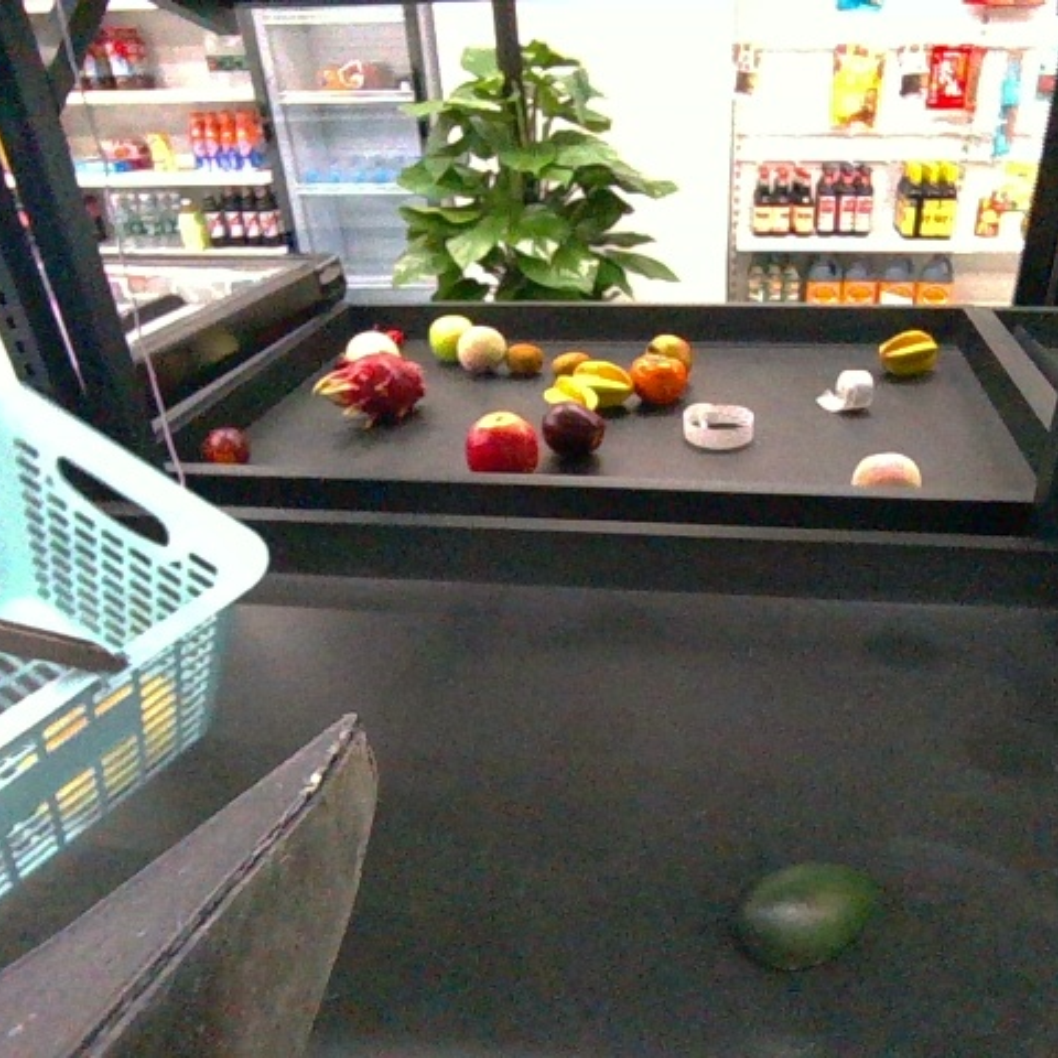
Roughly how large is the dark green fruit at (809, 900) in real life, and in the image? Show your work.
Physical size ≈ 7.2 cm
Endpoints: (772, 968), (830, 864)
Apparent size = √((830 - 772)² + (968 - 864)²) = 119 px
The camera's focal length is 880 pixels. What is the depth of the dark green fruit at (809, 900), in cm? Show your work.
Depth = focal length · physical size / apparent size = 880 · 7.2 / 119 = 53.2 cm
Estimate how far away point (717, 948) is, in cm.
54.8
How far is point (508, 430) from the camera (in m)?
1.110
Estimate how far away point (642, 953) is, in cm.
54.8
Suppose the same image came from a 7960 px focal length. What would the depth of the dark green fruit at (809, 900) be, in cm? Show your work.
Depth = focal length · physical size / apparent size = 7960 · 7.2 / 119 = 481.6 cm
